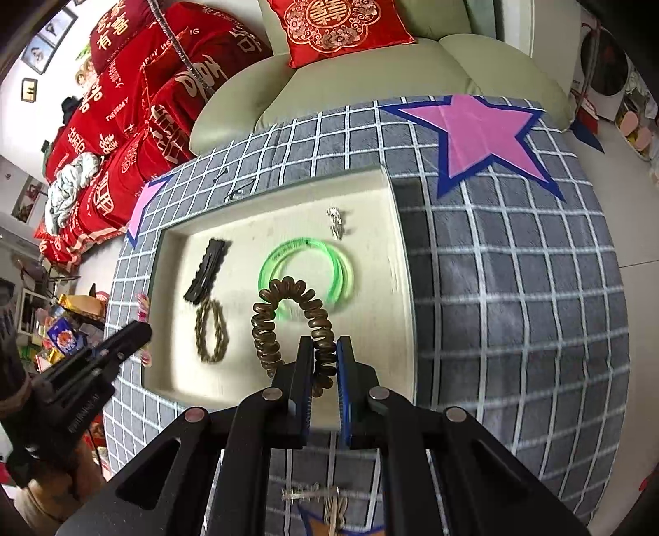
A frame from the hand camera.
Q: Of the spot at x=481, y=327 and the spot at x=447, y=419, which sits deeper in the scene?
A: the spot at x=481, y=327
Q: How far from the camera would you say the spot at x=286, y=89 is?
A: about 56.0 cm
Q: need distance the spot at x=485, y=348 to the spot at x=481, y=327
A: about 1.7 cm
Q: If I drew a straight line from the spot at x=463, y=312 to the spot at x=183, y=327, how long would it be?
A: about 29.2 cm
